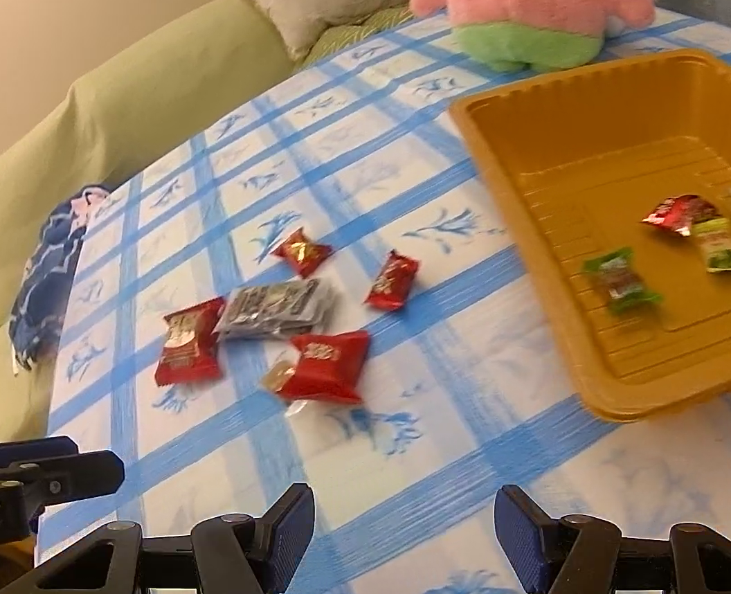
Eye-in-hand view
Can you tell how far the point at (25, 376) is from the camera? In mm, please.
It's roughly 1173 millimetres from the lens.

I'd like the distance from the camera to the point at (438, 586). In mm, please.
About 198 millimetres.

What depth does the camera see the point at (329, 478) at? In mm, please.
I'd estimate 259 millimetres.

